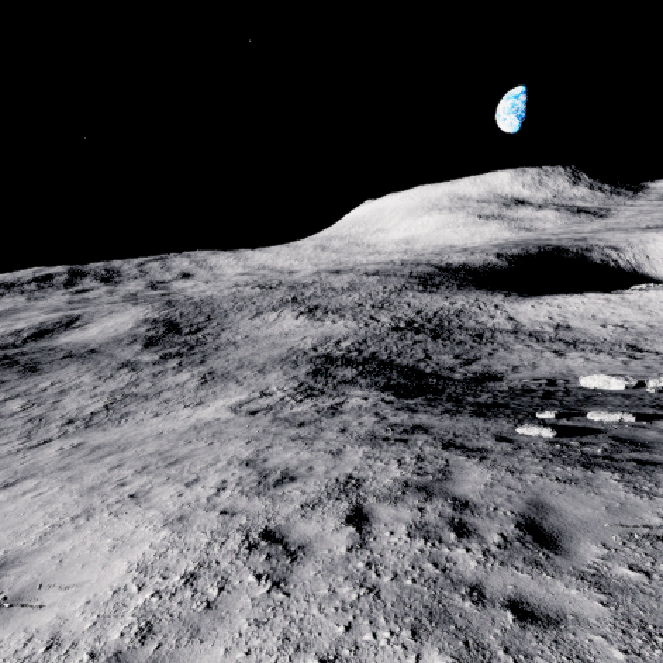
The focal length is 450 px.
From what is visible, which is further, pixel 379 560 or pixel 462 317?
pixel 462 317

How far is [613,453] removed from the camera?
23.0ft

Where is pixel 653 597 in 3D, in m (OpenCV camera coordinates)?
(2.36, 1.95, 3.48)

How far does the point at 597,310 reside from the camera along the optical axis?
42.0 m

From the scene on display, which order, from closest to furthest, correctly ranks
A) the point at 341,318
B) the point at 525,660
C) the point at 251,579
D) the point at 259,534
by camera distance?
the point at 525,660 < the point at 251,579 < the point at 259,534 < the point at 341,318

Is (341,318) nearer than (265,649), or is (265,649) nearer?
(265,649)

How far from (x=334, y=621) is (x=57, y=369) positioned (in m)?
42.3

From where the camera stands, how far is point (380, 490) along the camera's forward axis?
6.34 m

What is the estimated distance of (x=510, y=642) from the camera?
318cm

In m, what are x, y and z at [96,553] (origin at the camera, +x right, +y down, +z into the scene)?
(-3.02, 2.84, 5.84)

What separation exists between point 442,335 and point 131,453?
3161 centimetres

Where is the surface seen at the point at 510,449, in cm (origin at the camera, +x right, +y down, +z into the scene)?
(298, 197, 773)

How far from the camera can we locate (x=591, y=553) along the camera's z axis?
416 cm

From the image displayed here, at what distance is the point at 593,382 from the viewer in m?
16.5

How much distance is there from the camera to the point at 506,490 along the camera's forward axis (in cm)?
583

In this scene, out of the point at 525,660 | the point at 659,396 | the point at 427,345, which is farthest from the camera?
the point at 427,345

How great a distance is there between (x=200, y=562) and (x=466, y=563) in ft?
9.02

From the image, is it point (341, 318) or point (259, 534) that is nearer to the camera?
point (259, 534)

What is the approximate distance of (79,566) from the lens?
5.57m

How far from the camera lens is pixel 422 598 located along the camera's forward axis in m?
3.77

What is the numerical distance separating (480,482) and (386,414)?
7.23 meters

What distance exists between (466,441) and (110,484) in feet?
24.0

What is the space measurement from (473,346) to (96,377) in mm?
28637
